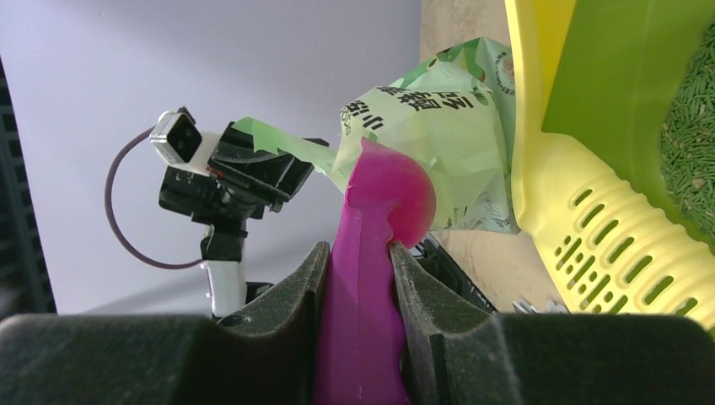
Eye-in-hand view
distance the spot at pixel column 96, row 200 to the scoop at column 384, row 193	968 mm
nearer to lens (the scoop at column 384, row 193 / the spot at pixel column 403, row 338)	The spot at pixel column 403, row 338
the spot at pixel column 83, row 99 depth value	815 mm
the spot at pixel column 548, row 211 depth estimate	215 mm
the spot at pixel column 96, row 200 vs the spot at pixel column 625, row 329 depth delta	845 mm
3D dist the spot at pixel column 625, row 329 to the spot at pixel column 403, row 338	60 mm
